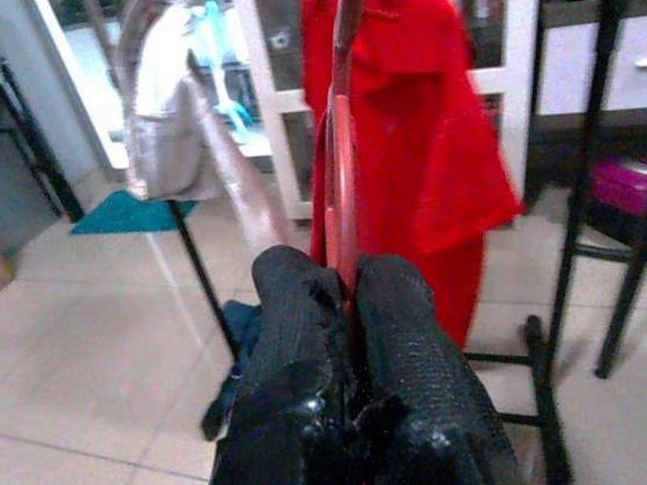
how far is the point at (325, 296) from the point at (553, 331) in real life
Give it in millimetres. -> About 859 mm
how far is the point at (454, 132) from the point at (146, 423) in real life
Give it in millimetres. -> About 938 mm
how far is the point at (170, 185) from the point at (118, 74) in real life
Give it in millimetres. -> About 194 mm
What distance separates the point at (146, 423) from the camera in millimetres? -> About 1058 mm
